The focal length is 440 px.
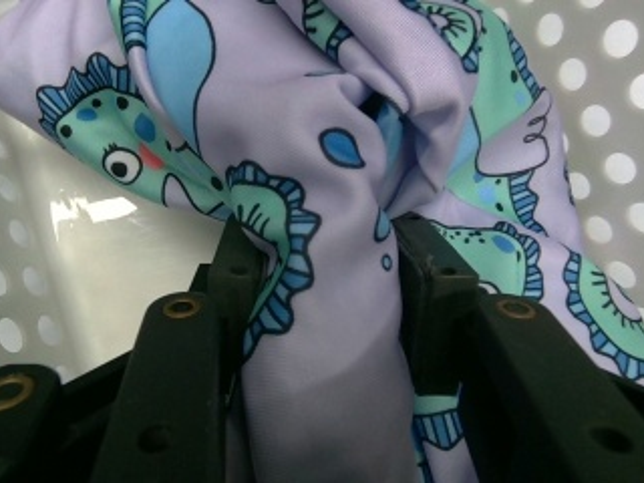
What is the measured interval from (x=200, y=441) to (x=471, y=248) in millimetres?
86

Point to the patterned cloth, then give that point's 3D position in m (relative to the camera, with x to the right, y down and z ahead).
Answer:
(310, 151), at (-0.002, -0.016, 0.076)

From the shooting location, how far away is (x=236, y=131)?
0.081m

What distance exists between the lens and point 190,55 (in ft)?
0.280

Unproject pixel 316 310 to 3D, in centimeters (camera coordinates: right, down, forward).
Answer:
(-0.1, 1.2, 7.4)

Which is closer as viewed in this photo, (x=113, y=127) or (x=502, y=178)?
(x=113, y=127)

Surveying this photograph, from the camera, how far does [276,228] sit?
0.260 ft

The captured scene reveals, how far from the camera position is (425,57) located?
0.280 ft

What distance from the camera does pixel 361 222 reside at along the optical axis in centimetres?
7.8

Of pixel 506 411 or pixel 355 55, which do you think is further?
pixel 355 55

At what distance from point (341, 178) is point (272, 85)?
22 mm

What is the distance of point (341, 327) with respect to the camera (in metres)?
0.074

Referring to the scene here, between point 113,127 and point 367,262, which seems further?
point 113,127

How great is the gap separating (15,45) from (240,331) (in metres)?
0.085

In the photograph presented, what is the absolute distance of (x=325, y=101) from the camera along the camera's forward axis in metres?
0.078

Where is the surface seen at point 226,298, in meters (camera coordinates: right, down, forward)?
(-0.017, 0.010, 0.076)

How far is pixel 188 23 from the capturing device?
0.285 feet

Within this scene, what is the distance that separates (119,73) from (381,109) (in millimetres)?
58
